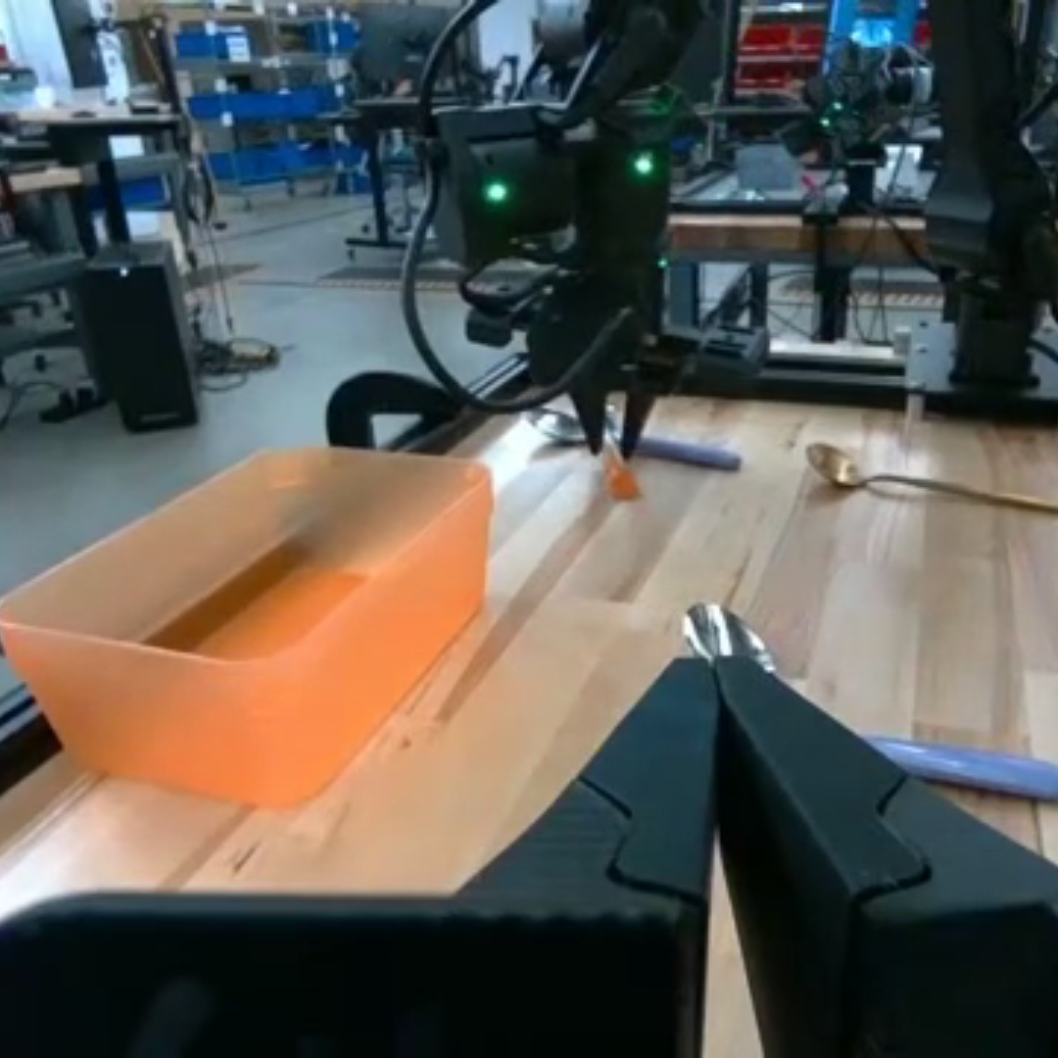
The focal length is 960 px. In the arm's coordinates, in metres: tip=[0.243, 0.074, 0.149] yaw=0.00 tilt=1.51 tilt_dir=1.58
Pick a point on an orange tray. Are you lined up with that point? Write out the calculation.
Orange tray: pixel (218, 592)
Going straight down, the gripper lands: below the image
Gap right in the image: about -0.213 m
Gap up in the image: about 0.310 m
Image right, in the arm's axes = (cos(yaw), sin(yaw)) = (cos(0.00), sin(0.00)) = (1.000, 0.000)
Image up, in the arm's axes = (-sin(yaw), cos(yaw)) = (0.000, 1.000)
Move = gap right * image right + gap up * image up = -0.213 * (1.000, 0.000) + 0.310 * (0.000, 1.000) = (-0.213, 0.310) m
Goal = tip + move = (0.243, 0.074) + (-0.213, 0.310) = (0.030, 0.384) m
Length of the move = sqrt((-0.213)^2 + 0.310^2) = 0.376 m
Lined up (within 0.02 m)? 0.376 >= 0.02, so no
